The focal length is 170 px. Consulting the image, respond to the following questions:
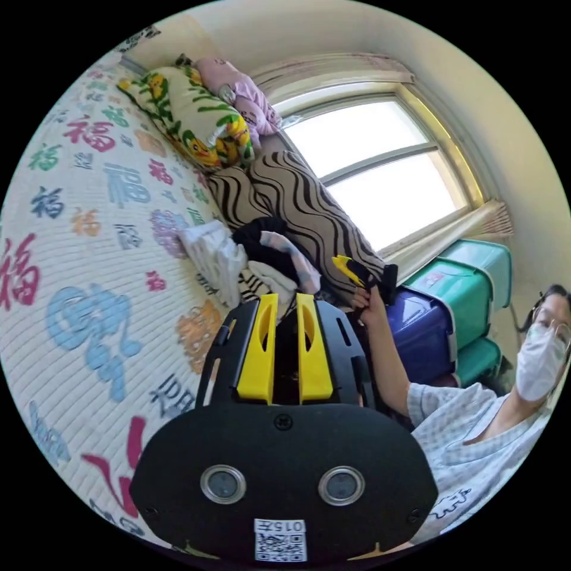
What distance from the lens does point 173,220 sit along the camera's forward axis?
1.358 feet

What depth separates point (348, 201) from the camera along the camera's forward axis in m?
1.26

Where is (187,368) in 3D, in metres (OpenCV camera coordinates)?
(-0.199, 0.152, 0.270)

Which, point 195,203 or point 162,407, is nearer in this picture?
point 162,407

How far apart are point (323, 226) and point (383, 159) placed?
1.11 metres

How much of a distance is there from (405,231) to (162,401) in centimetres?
176.9

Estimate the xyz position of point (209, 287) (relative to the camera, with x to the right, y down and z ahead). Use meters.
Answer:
(-0.238, -0.008, 0.469)

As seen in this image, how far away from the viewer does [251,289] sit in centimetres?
49.8

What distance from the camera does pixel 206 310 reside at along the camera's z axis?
409 millimetres

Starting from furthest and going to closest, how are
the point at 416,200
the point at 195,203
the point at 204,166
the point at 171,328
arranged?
the point at 416,200
the point at 204,166
the point at 195,203
the point at 171,328

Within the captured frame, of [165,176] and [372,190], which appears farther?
[372,190]

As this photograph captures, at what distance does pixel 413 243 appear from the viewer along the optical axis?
3.788ft

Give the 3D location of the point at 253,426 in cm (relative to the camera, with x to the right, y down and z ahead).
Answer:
(-1.2, 4.5, 4.4)

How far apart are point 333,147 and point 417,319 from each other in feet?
4.92

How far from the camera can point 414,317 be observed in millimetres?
626

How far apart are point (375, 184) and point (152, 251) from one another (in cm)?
162.5

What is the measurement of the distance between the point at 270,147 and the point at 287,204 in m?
0.61

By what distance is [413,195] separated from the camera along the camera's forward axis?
1.13 m

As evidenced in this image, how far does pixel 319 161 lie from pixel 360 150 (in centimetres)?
40.5

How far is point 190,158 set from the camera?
628 millimetres

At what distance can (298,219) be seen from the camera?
2.745 ft

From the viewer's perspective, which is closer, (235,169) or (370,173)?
(235,169)

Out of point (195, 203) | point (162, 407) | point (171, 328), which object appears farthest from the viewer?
point (195, 203)
